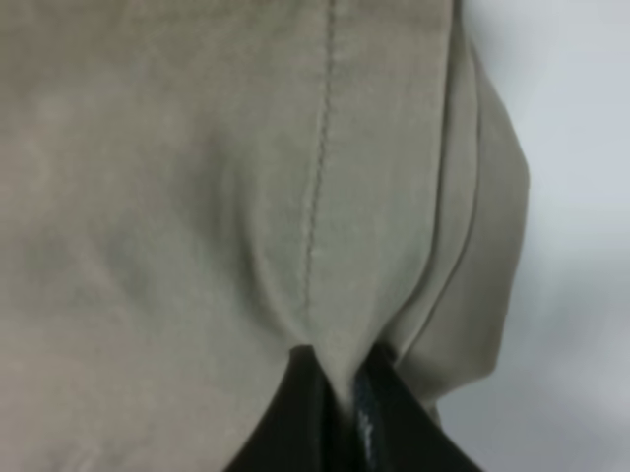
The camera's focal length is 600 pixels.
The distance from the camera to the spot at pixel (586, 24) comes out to 210 mm.
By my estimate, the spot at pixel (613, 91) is 218 mm from the camera.
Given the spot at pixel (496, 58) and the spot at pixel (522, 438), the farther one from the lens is the spot at pixel (522, 438).
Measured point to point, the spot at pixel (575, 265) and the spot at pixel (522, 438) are 76 mm apart.
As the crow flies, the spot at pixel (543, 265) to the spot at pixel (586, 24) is 88 mm.
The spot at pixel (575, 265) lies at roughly 234 mm from the camera.
